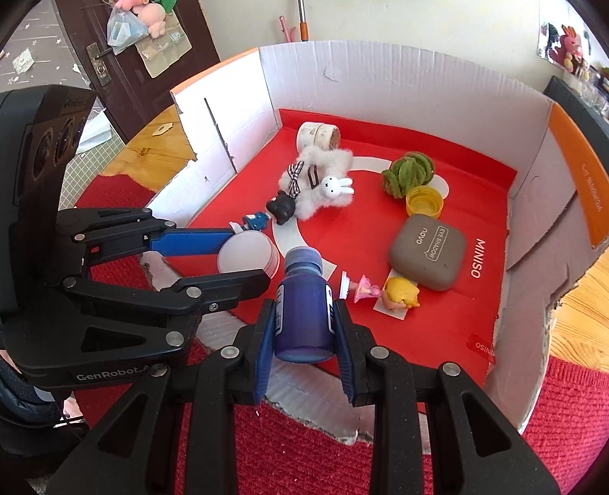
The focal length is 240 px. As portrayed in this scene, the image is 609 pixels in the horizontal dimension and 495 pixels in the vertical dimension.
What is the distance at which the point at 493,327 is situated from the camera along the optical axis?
0.377 feet

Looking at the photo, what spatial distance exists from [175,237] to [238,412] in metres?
0.12

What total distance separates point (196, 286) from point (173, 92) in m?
0.15

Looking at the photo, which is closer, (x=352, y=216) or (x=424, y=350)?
(x=424, y=350)

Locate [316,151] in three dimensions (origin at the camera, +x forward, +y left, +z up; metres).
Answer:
(0.182, -0.010, 0.076)

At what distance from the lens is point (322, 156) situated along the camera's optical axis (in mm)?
175

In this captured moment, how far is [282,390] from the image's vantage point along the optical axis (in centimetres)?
9.0

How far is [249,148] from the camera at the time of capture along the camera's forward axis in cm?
24.0

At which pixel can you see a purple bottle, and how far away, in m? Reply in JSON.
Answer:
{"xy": [304, 308], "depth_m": 0.103}

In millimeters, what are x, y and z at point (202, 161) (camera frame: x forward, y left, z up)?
(200, 95, 80)

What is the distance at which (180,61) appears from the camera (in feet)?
3.11

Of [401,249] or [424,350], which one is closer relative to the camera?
[424,350]

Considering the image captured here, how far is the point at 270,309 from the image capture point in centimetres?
10.6

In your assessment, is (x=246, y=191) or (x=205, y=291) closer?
(x=205, y=291)

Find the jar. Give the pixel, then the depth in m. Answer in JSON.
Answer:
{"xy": [248, 252], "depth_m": 0.147}

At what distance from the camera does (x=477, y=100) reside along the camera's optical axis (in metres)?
0.13

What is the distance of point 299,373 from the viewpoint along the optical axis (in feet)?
0.36

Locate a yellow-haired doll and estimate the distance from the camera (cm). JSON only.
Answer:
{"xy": [387, 294], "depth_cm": 12.9}

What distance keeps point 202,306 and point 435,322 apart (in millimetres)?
133

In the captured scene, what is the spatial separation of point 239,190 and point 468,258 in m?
0.21
